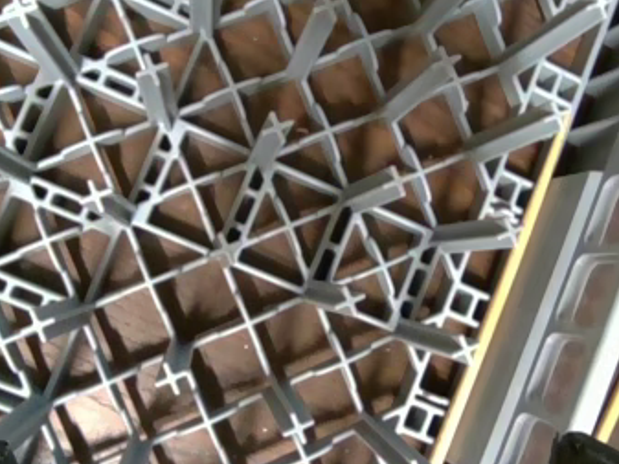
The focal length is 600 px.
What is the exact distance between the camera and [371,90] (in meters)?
0.333

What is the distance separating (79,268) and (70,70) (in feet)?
0.322

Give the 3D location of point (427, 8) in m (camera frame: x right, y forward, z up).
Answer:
(0.059, 0.310, 0.113)

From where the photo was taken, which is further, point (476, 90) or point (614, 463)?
point (476, 90)

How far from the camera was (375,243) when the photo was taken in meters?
0.317

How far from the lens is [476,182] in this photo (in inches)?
13.37

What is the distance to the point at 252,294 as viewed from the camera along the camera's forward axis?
1.031 ft

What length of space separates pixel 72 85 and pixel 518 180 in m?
0.241

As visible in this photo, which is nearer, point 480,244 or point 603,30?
point 480,244

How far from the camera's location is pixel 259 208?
0.312 meters

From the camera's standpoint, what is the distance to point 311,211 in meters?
0.320

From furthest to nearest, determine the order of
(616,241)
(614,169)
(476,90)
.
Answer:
(476,90) → (614,169) → (616,241)

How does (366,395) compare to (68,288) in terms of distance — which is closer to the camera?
(68,288)

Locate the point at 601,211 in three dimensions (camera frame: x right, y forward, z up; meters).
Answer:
(0.138, 0.289, 0.009)

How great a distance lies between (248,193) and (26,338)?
0.134 m

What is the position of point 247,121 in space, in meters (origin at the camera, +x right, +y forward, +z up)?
(-0.033, 0.315, 0.058)

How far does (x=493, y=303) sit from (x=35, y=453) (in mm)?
250

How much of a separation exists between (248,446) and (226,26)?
225mm

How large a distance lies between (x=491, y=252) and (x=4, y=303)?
0.258m

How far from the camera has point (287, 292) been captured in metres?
0.317

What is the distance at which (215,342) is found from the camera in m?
0.313

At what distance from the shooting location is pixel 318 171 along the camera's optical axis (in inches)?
12.64

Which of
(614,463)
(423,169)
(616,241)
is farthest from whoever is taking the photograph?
(423,169)
